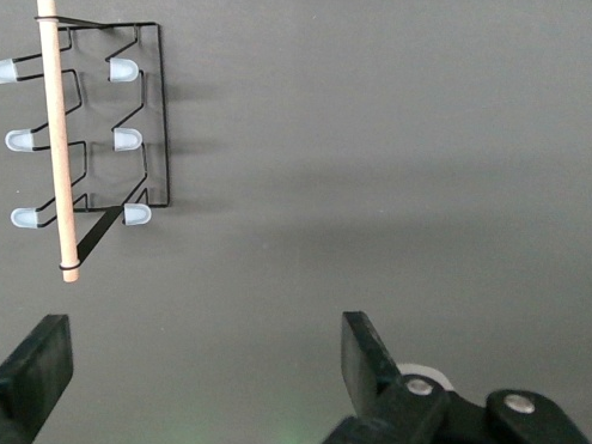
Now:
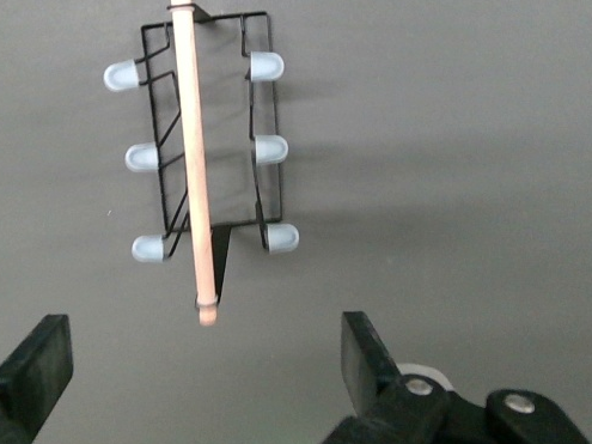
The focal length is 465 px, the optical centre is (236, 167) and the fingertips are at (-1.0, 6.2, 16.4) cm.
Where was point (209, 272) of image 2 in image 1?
[71, 239]
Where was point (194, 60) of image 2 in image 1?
[57, 62]
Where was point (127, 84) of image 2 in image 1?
[7, 78]
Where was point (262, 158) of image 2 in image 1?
[120, 147]
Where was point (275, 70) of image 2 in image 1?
[131, 74]
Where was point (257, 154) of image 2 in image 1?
[116, 143]
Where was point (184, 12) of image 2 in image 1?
[48, 23]
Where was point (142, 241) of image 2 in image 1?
[19, 211]
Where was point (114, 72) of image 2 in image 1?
out of view
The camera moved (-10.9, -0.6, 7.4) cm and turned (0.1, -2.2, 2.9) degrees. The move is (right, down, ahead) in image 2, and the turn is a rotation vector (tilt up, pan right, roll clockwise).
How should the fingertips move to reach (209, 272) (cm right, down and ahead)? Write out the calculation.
Same point in image 1: (71, 239)
Lens distortion: small
With the camera's turn undone = (71, 239) rotated by (-0.1, 2.2, -2.9) degrees = (95, 247)
Parallax in x = 95 - 209 = -114 px
Pixels from centre = 95 - 236 = -141 px
Depth = (focal length * move right - pixels from centre * move ahead) / parallax = (465 * (-10.9) - (-141) * 7.4) / (-114) = (-5068.5 - (-1043.4)) / (-114) = -4025.1 / (-114) = 35.3 cm
Right of the camera = (x - centre x) * depth / focal length = (209 - 236) * 35.3 / 465 = -2.0 cm
Down from the camera = (y - centre y) * depth / focal length = (272 - 167) * 35.3 / 465 = 8.0 cm
Offset = (right, down, depth) - fingertips = (-2.0, 8.0, 35.3) - (-1.0, 6.2, 16.4) = (-1.0, 1.8, 18.9) cm
Is that point where the fingertips would close? no
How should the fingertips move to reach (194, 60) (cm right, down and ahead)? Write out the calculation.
Same point in image 1: (57, 62)
Lens distortion: small
With the camera's turn undone = (57, 62) rotated by (-0.1, 2.2, -2.9) degrees = (72, 73)
Parallax in x = 72 - 194 = -122 px
Pixels from centre = 72 - 236 = -164 px
Depth = (focal length * move right - pixels from centre * move ahead) / parallax = (465 * (-10.9) - (-164) * 7.4) / (-122) = (-5068.5 - (-1213.6)) / (-122) = -3854.9 / (-122) = 31.6 cm
Right of the camera = (x - centre x) * depth / focal length = (194 - 236) * 31.6 / 465 = -2.9 cm
Down from the camera = (y - centre y) * depth / focal length = (60 - 167) * 31.6 / 465 = -7.3 cm
Offset = (right, down, depth) - fingertips = (-2.9, -7.3, 31.6) - (-1.0, 6.2, 16.4) = (-1.9, -13.5, 15.2) cm
Is that point where the fingertips would close? no
